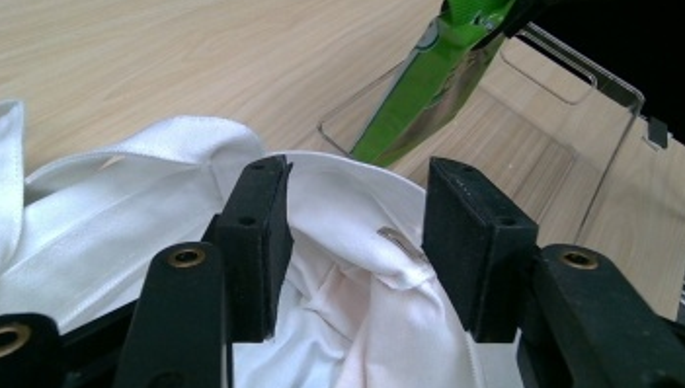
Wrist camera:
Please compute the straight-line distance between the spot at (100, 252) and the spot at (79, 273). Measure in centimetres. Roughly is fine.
approx 1 cm
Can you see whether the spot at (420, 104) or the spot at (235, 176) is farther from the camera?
My answer is the spot at (420, 104).
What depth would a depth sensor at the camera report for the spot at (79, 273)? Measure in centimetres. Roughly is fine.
It's 17 cm away.
